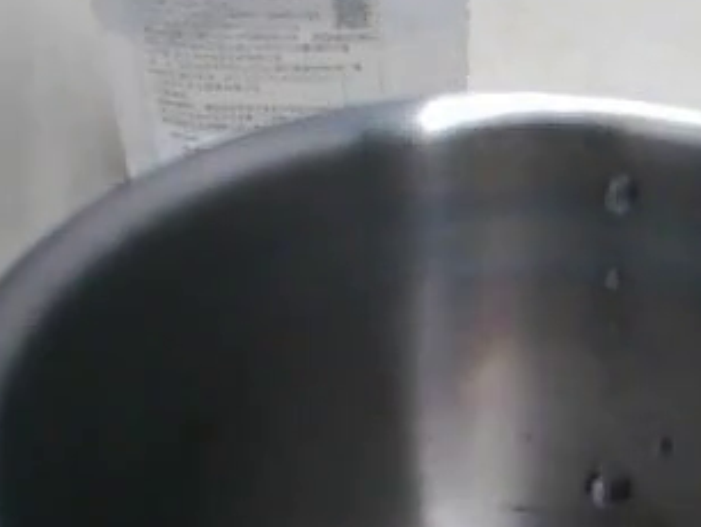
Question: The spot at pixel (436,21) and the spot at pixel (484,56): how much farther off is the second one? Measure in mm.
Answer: around 108 millimetres

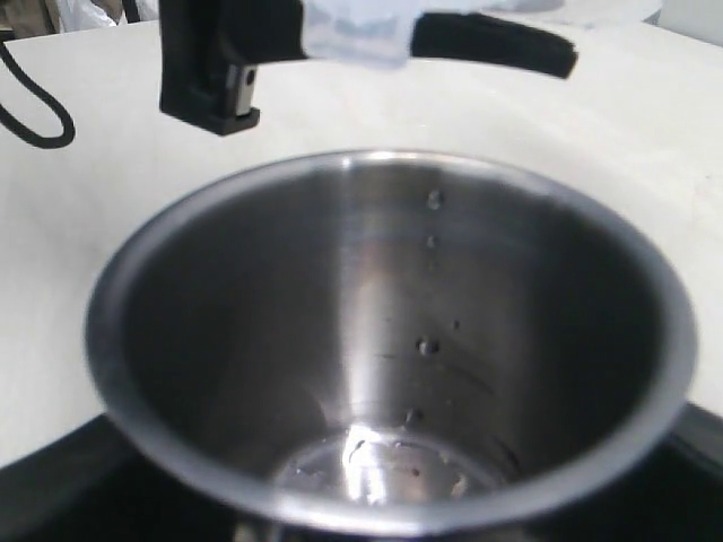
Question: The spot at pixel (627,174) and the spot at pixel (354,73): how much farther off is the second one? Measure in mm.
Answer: around 117 millimetres

